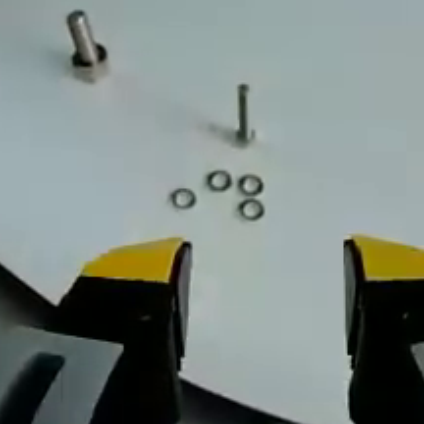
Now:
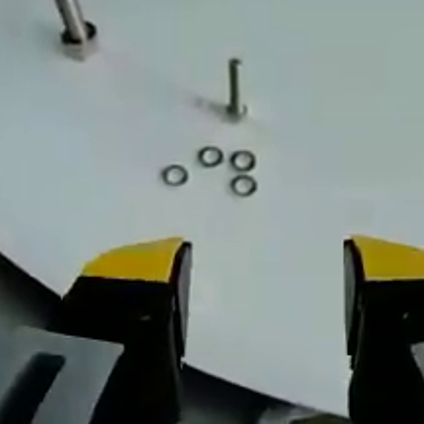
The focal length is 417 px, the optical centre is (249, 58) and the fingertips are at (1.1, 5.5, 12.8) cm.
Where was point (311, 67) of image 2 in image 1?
[319, 91]
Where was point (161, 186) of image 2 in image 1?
[169, 208]
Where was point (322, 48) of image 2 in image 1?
[331, 71]
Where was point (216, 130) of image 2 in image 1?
[225, 154]
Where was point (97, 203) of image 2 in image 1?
[104, 223]
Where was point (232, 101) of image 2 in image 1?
[241, 126]
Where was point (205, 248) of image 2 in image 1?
[206, 254]
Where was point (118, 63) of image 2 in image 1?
[128, 86]
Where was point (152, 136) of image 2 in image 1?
[160, 159]
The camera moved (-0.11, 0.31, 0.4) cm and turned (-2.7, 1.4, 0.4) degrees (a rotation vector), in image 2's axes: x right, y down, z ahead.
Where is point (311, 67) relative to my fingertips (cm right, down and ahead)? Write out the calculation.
Match in image 1: (319, 91)
Lens distortion: small
With the camera's turn undone = (319, 91) rotated by (2.7, -1.4, -0.4) degrees = (309, 71)
Shift in y = 71 - 67 = 4 px, too small to triangulate
Depth by eye ≈ 35.4 cm
Right of the camera = (x - centre x) · depth / focal length = (311 - 249) · 35.4 / 417 = 5.3 cm
Down from the camera = (y - centre y) · depth / focal length = (67 - 58) · 35.4 / 417 = 0.8 cm
Offset = (right, down, depth) - fingertips = (5.3, 0.8, 35.4) - (1.1, 5.5, 12.8) = (4.2, -4.7, 22.6) cm
Would closing now pinch that exact spot? no
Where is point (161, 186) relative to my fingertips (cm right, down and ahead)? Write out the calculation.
Match in image 1: (169, 208)
Lens distortion: too large to triangulate
Depth by eye ≈ 27.5 cm
Right of the camera ≈ -6.1 cm
Down from the camera ≈ 8.9 cm
Offset = (right, down, depth) - fingertips = (-6.1, 8.9, 27.5) - (1.1, 5.5, 12.8) = (-7.2, 3.4, 14.7) cm
Would closing now pinch that exact spot? no
